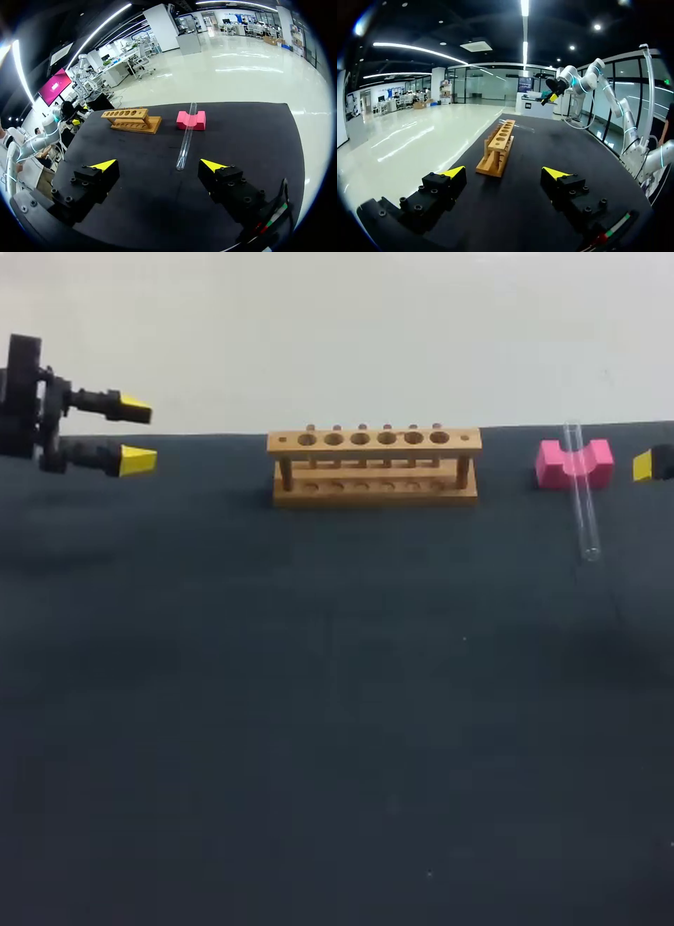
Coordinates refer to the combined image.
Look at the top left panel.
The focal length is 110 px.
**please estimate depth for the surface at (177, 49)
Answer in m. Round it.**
4.21

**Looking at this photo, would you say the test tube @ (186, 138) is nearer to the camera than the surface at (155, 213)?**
no

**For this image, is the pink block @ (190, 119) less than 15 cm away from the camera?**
no

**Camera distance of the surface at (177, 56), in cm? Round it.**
355

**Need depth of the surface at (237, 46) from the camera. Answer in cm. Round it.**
259

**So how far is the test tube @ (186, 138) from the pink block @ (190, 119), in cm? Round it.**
6

